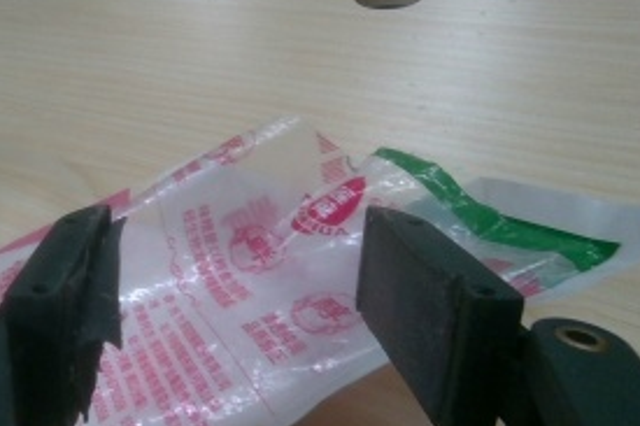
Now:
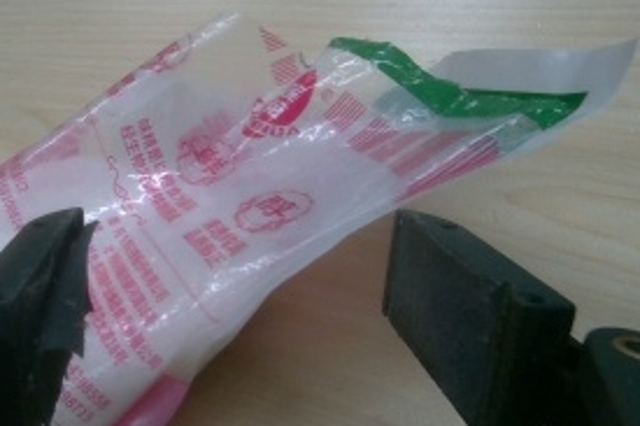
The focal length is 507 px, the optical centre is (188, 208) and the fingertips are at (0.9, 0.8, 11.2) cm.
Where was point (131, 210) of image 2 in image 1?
[185, 290]
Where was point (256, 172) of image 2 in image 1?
[307, 269]
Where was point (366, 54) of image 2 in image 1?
[412, 170]
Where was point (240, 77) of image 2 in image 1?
[293, 174]
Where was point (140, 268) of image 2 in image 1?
[201, 354]
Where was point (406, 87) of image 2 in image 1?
[448, 206]
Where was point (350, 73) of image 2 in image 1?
[396, 185]
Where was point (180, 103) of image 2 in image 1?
[238, 193]
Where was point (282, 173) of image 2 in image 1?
[333, 274]
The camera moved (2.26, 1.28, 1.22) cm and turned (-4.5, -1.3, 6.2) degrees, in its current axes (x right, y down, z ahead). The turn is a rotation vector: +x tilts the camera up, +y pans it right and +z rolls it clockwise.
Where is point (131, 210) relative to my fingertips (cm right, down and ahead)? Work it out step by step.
Same point in image 1: (185, 290)
Lens distortion: small
With the camera's turn undone = (185, 290) rotated by (4.5, 1.3, -6.2) degrees = (203, 249)
Shift in x = 203 - 131 = 72 px
Pixels from centre = 203 - 188 = 15 px
Depth = (focal length * move right - pixels from centre * move ahead) / shift = (507 * 2.26 - 15 * 1.22) / 72 = (1145.82 - 18.3) / 72 = 1127.52 / 72 = 15.7 cm
Right of the camera = (x - centre x) * depth / focal length = (131 - 188) * 15.7 / 507 = -1.8 cm
Down from the camera = (y - centre y) * depth / focal length = (210 - 208) * 15.7 / 507 = 0.1 cm
From the fingertips = (right, down, depth) - fingertips = (-1.8, 0.1, 15.7) - (0.9, 0.8, 11.2) = (-2.7, -0.7, 4.5) cm
Between the fingers? no
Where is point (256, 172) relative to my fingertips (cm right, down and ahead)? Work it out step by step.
Same point in image 1: (307, 269)
Lens distortion: small
With the camera's turn undone = (307, 269) rotated by (4.5, 1.3, -6.2) degrees = (322, 215)
Shift in x = 322 - 256 = 66 px
Pixels from centre = 322 - 188 = 134 px
Depth = (focal length * move right - pixels from centre * move ahead) / shift = (507 * 2.26 - 134 * 1.22) / 66 = (1145.82 - 163.48) / 66 = 982.34 / 66 = 14.9 cm
Right of the camera = (x - centre x) * depth / focal length = (256 - 188) * 14.9 / 507 = 2.0 cm
Down from the camera = (y - centre y) * depth / focal length = (172 - 208) * 14.9 / 507 = -1.1 cm
From the fingertips = (right, down, depth) - fingertips = (2.0, -1.1, 14.9) - (0.9, 0.8, 11.2) = (1.1, -1.9, 3.7) cm
Between the fingers? no
